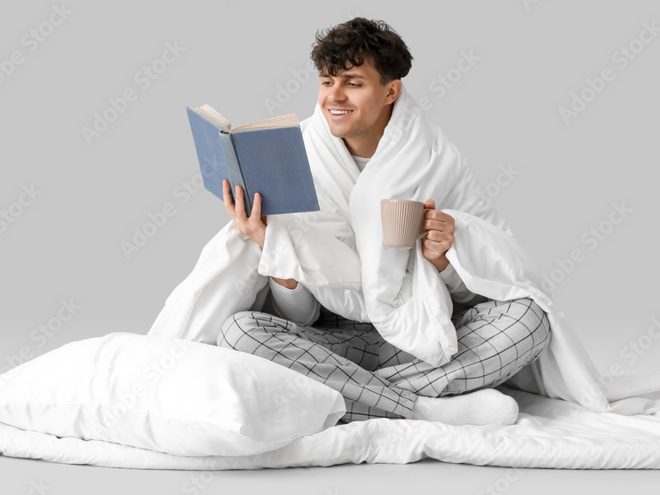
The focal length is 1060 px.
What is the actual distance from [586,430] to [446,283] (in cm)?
72

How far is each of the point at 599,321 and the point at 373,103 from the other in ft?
9.95

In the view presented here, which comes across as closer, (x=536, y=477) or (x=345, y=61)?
(x=536, y=477)

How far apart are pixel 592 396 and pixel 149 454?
1.57 m

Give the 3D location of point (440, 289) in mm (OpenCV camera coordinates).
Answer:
(380, 144, 3658)

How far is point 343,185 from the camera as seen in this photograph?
3890mm

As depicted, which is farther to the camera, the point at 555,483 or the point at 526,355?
the point at 526,355

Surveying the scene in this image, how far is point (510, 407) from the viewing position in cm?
352

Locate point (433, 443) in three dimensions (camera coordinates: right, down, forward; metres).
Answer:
(0.32, 0.60, 3.24)

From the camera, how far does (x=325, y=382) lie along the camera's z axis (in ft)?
11.5

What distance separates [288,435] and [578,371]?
3.94 feet

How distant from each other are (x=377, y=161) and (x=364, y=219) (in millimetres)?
225

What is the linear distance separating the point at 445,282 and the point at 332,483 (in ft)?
3.48

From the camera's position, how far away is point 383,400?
352 cm

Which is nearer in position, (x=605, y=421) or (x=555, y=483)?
(x=555, y=483)

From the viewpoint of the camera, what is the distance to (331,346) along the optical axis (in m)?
3.82

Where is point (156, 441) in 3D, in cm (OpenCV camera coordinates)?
(-50, 56, 312)

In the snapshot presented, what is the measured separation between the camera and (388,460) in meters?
3.23

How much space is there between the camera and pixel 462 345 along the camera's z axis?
3.70 m

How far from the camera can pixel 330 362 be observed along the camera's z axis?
360cm

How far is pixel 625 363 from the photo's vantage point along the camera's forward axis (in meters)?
4.87
